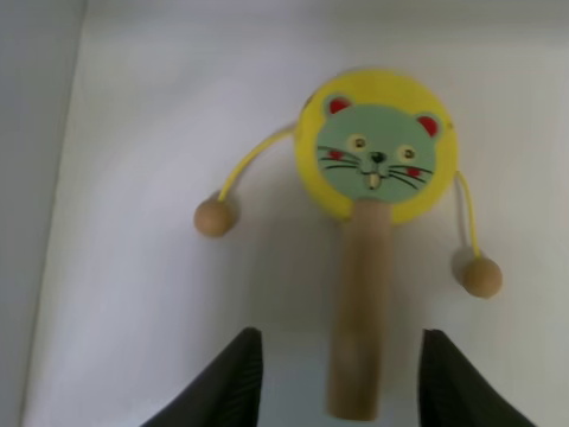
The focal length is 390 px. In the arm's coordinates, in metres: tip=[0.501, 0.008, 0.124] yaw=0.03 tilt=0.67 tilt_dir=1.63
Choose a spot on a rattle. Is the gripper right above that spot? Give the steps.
Rattle: at (371, 132)
Where the gripper would land: (318, 326)
Gap right in the picture ≈ 0.016 m
Gap up in the picture ≈ 0.062 m
Picture right, in the arm's axes = (cos(yaw), sin(yaw)) = (cos(0.03), sin(0.03)) = (1.000, 0.030)
Picture up, in the arm's axes = (-sin(yaw), cos(yaw)) = (-0.030, 1.000)
Move = gap right · picture right + gap up · picture up = 0.016 · (1.000, 0.030) + 0.062 · (-0.030, 1.000) = (0.014, 0.062) m
Goal = tip + move = (0.501, 0.008) + (0.014, 0.062) = (0.515, 0.070) m
Length of the move = √(0.014² + 0.062²) = 0.064 m
Lined up (within 0.02 m)? 0.064 ≥ 0.02, so no
